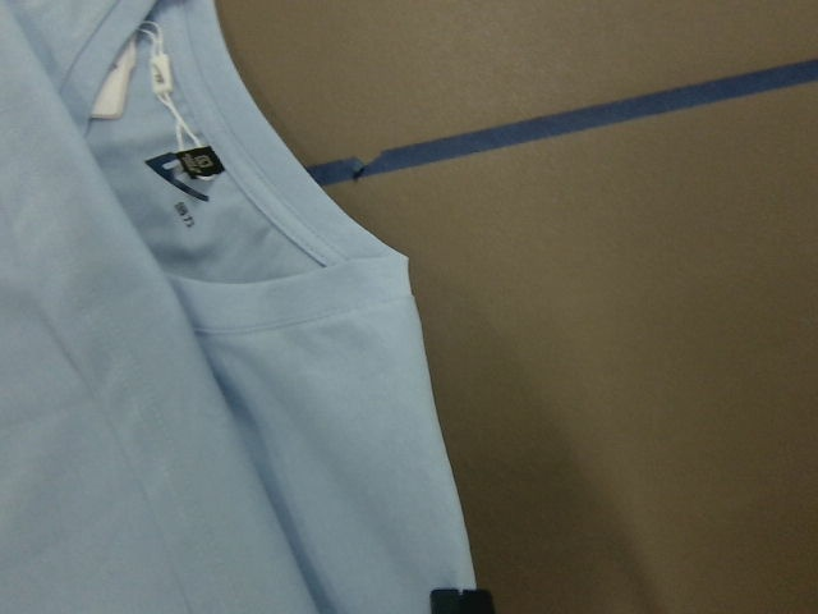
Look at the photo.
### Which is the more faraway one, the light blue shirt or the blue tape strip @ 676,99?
blue tape strip

